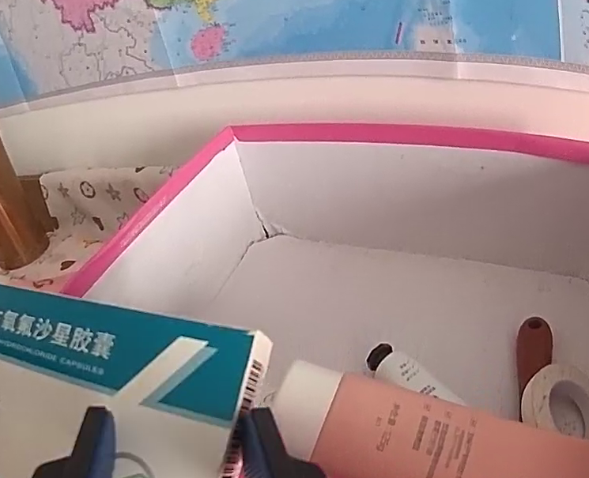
The depth offset of pixel [183, 143] relative to pixel [305, 347] is 145 mm.
Pixel [224, 82] and pixel [370, 188] sit about 157 mm from each other.
The front-to-back separation from pixel [370, 188] back to pixel [66, 27] is 74 mm.
Of the two, pixel [477, 335] and pixel [331, 237], the farther is pixel [331, 237].
A straight line from pixel [331, 237] to pixel [477, 335] would be 146 mm long.
In this image, the depth of pixel [224, 82] is roughly 402 mm.
